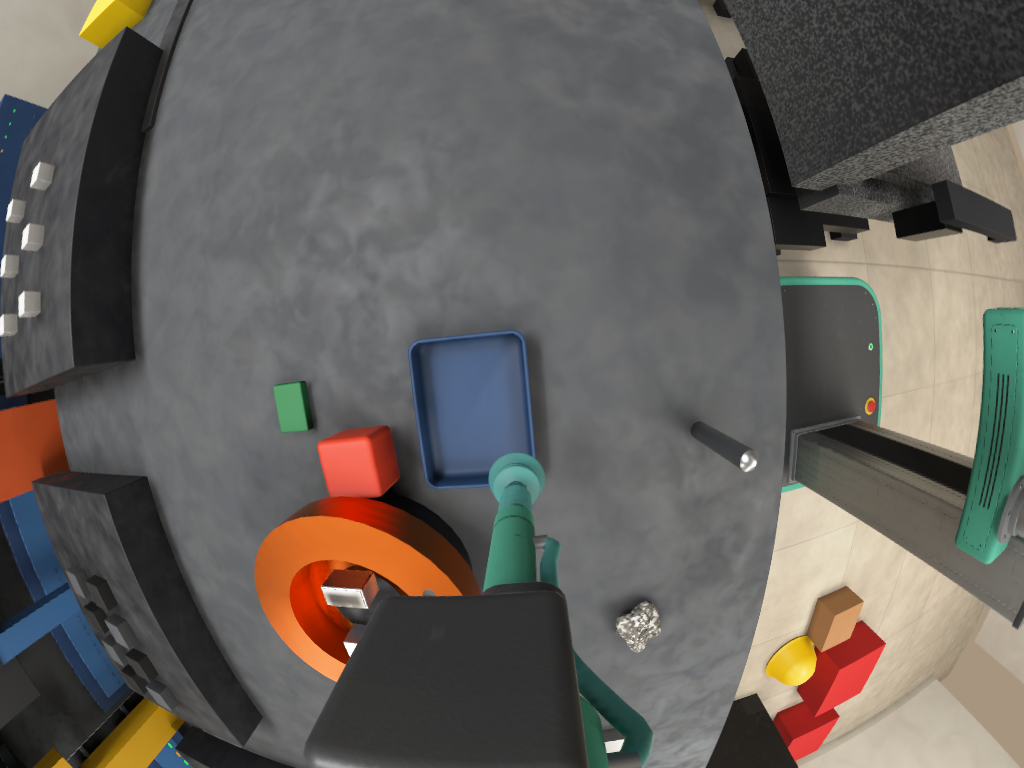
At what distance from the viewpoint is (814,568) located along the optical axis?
3.690 feet

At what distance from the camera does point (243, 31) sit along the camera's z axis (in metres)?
0.28

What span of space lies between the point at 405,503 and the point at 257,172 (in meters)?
0.36

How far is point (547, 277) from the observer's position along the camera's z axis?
30.9cm

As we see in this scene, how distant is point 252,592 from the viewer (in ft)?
1.20

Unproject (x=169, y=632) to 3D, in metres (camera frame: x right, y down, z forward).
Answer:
(-0.460, 0.333, 0.312)

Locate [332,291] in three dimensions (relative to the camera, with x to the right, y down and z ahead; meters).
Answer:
(-0.157, -0.081, 0.316)

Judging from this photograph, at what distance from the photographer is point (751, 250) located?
0.30 meters

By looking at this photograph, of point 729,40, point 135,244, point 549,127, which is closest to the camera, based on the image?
point 549,127

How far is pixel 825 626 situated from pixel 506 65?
1988 mm

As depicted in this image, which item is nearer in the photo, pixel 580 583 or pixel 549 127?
pixel 549 127

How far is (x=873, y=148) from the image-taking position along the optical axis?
1.051 ft

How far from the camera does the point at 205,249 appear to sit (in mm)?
315

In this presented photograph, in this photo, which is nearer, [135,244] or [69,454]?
[135,244]

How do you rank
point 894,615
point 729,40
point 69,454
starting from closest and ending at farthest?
point 69,454 → point 729,40 → point 894,615

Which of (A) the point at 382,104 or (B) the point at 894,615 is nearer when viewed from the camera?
(A) the point at 382,104

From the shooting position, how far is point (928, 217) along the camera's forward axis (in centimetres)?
42.0

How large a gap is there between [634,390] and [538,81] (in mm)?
291

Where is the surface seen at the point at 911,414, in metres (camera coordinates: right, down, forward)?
(1.643, 0.125, 1.030)

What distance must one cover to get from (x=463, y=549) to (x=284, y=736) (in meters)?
0.60

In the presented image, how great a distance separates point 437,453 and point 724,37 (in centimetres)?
164.8

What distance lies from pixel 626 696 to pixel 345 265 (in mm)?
565

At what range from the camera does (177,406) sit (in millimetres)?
339
